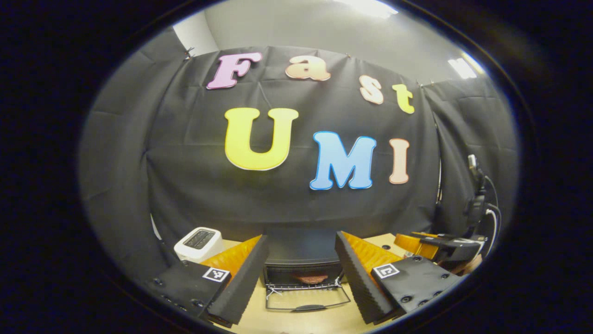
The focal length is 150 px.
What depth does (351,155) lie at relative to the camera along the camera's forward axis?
724mm

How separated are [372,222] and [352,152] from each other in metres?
0.49

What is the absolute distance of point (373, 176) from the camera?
0.74m

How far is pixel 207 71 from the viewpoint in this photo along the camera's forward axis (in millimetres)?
606

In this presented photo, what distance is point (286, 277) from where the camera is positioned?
39.9cm

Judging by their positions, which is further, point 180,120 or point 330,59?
point 330,59

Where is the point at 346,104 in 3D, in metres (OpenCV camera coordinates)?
(0.273, -0.411, 0.720)

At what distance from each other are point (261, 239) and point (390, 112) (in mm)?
1028

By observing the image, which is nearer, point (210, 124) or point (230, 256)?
point (230, 256)

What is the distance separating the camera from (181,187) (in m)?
0.61

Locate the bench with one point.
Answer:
(305, 320)

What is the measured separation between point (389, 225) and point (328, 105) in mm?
920

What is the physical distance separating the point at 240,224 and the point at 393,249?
33.14 inches

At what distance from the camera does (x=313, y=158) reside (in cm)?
70.3

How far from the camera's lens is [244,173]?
0.66m

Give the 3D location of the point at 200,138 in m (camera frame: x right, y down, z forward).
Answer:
(-0.494, -0.181, 0.625)

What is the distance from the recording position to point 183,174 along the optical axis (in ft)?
1.99

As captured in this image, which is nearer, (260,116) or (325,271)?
(325,271)
